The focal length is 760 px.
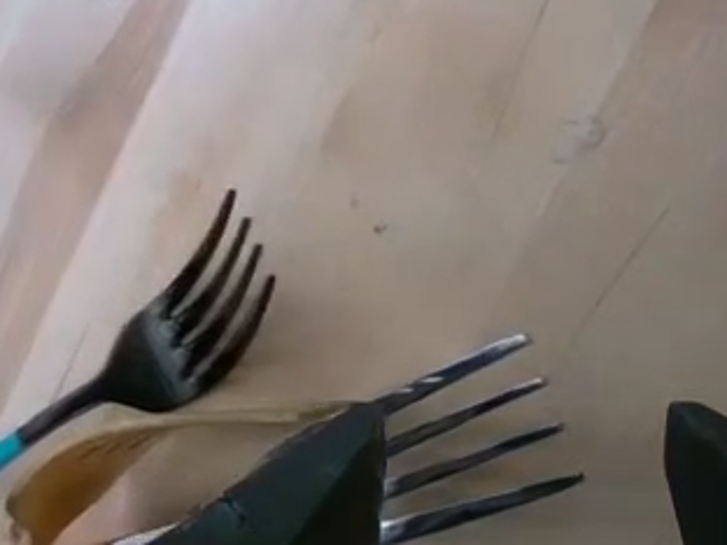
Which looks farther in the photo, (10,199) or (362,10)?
(10,199)

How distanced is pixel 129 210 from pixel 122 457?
5.0 cm

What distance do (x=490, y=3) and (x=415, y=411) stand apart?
72mm

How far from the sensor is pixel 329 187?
0.466 feet

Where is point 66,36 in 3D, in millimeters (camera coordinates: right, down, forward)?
(-64, -52, 178)

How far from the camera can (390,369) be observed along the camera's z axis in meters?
0.132

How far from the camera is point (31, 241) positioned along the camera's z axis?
0.176 meters

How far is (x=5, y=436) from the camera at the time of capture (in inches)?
6.83

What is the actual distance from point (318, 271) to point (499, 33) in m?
0.053

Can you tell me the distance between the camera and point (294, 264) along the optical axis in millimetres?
144

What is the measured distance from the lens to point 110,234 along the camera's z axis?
0.544 feet

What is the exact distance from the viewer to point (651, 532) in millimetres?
108

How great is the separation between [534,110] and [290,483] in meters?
0.076

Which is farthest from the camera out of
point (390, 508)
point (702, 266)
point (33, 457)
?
point (33, 457)

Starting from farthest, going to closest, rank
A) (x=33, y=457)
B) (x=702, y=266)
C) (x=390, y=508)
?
(x=33, y=457), (x=390, y=508), (x=702, y=266)

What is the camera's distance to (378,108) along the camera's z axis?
13.9cm

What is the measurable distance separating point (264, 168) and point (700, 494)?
0.098 metres

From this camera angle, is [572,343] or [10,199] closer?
[572,343]

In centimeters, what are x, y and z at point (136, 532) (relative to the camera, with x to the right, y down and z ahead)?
(-4.4, 5.1, 15.4)

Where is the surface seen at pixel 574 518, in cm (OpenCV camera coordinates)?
(3.3, 3.9, 11.4)

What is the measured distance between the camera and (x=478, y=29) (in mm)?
131

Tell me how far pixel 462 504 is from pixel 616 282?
0.044m

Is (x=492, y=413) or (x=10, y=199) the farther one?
(x=10, y=199)
